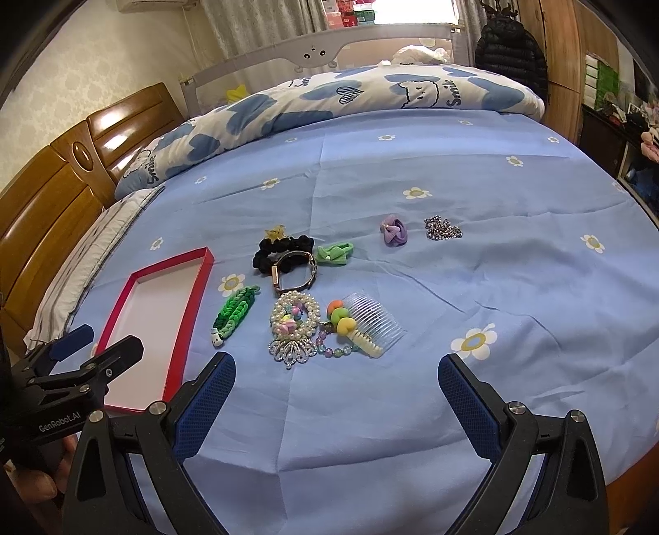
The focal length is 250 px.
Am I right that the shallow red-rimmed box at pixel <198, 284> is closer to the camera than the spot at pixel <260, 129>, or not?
Yes.
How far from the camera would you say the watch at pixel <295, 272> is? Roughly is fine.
34 cm.
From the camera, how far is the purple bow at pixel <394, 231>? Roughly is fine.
33 cm.
